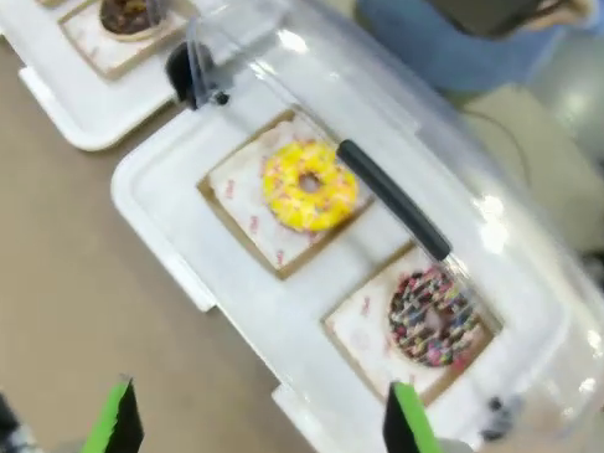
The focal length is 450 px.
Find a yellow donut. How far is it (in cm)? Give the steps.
Position in the image: (311, 191)
Edge pixels: (278, 150), (337, 224)
Apparent size = sqrt((337 - 278)**2 + (224 - 150)**2) = 95 px
Actual size ~ 9.4 cm
Depth = focal length * actual size / apparent size = 450 * 9.4 / 95 = 44.5 cm
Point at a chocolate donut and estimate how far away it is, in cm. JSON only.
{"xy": [432, 318], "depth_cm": 39.2}
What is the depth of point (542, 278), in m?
0.250
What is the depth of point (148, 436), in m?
0.427
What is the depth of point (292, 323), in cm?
43.6
